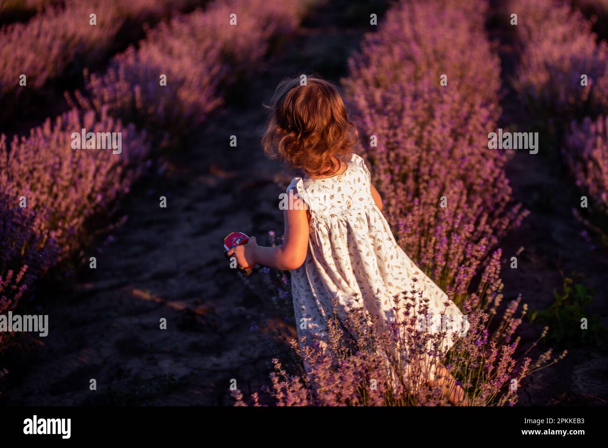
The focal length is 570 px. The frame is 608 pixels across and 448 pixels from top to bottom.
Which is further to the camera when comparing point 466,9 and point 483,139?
point 466,9

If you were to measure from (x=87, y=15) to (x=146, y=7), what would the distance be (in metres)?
1.44

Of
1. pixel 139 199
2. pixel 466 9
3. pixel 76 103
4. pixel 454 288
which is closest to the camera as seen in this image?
pixel 454 288

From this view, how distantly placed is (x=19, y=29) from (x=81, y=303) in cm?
345

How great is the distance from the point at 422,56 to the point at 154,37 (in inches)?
140

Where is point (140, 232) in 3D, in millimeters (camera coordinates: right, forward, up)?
(-1211, 4199, -62)

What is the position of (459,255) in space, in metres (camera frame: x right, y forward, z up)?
(0.73, 2.66, -0.15)

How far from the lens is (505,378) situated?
2.09 meters

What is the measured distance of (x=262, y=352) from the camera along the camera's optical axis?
2902 millimetres

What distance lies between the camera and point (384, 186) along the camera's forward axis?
10.3 ft

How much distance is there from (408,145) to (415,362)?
164 cm

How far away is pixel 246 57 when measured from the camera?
6988 millimetres

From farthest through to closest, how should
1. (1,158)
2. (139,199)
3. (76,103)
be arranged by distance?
1. (76,103)
2. (139,199)
3. (1,158)

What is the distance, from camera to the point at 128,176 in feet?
14.0

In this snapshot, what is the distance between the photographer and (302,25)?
10.7 meters

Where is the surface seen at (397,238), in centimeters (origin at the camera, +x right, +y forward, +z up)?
(46, 283, -7)

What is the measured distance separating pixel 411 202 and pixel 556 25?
4506mm

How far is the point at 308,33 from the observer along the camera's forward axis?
10.1 m

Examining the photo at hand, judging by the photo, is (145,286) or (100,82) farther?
(100,82)

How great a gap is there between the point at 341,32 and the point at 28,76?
606cm

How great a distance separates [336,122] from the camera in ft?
7.06

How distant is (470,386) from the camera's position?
2334mm
